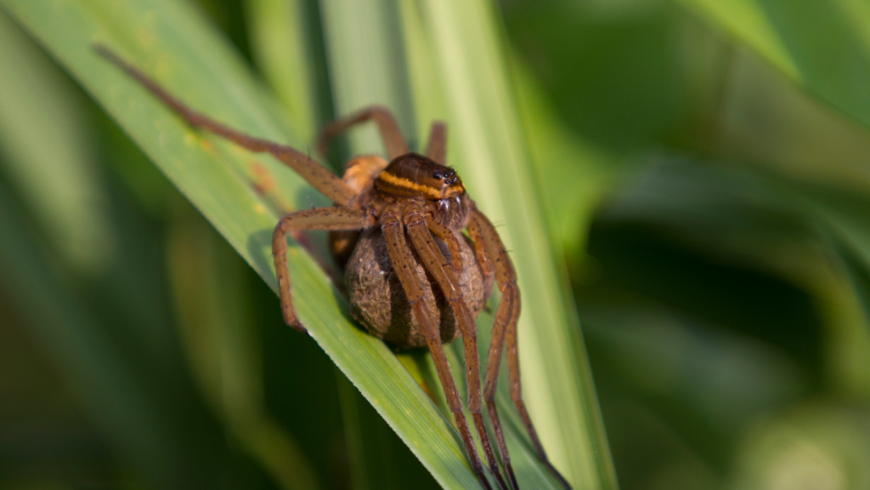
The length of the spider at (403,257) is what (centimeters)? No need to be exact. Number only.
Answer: 5
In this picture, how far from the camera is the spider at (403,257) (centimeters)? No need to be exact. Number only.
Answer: 5
